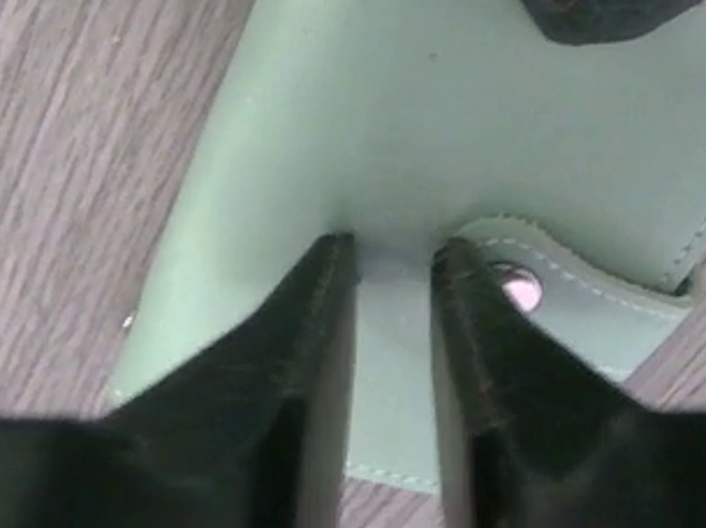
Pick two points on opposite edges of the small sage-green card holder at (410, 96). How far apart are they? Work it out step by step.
Actual size ≈ 8.0 cm
Opposite edges: (213, 107), (694, 298)
Apparent size = sqrt((694 - 213)^2 + (298 - 107)^2) = 518 px
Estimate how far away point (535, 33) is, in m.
0.13
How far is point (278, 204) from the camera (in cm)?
14.5
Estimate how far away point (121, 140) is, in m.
0.15
